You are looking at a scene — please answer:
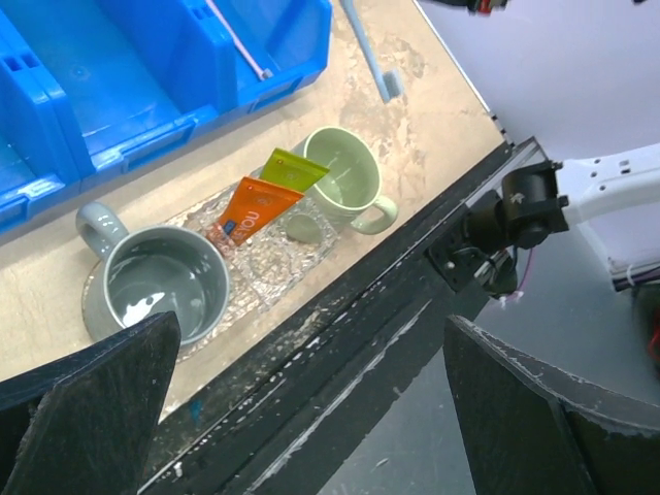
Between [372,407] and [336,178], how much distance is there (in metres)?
0.254

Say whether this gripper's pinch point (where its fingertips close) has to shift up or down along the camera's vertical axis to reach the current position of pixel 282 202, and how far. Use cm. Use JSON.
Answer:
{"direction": "up", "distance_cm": 5.8}

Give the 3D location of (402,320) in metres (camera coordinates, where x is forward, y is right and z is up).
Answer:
(0.524, 0.086, -0.086)

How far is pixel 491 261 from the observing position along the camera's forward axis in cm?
62.4

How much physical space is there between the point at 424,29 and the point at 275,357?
60.6 cm

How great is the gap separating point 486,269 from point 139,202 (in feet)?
1.483

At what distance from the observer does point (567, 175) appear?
491 mm

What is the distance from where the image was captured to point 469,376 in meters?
0.119

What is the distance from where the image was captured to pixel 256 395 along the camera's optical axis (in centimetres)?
41.4

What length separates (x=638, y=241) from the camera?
0.772m

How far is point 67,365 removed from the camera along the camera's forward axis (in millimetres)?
95

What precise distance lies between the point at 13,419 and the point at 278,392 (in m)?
0.372

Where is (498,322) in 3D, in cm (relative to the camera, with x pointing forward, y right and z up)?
(60.4, 23.0, -10.2)

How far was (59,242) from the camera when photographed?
371mm

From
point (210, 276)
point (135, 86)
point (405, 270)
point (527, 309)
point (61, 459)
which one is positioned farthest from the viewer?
point (527, 309)

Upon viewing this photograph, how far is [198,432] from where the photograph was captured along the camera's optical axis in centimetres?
38.1

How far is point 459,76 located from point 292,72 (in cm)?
38.4

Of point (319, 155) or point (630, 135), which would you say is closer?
point (319, 155)

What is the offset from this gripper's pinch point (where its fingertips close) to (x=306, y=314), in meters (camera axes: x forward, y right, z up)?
(0.323, -0.018, -0.045)

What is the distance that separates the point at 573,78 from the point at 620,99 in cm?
7.6

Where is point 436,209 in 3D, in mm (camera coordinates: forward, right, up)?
(623, 149, 53)

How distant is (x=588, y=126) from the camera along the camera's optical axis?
2.404 ft

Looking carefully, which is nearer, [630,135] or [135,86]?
[135,86]

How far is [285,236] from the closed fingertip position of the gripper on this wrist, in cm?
24.5

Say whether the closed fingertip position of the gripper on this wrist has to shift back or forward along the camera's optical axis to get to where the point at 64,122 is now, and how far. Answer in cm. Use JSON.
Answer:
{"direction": "forward", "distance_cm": 16.1}

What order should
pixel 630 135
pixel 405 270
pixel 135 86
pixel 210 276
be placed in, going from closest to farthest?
1. pixel 210 276
2. pixel 135 86
3. pixel 405 270
4. pixel 630 135

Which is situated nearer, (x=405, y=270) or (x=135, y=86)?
(x=135, y=86)
